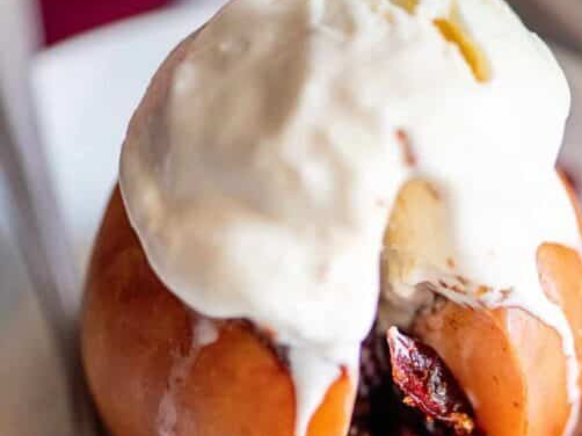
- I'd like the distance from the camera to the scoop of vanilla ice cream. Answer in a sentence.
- In camera coordinates, the scoop of vanilla ice cream has a depth of 284 millimetres.
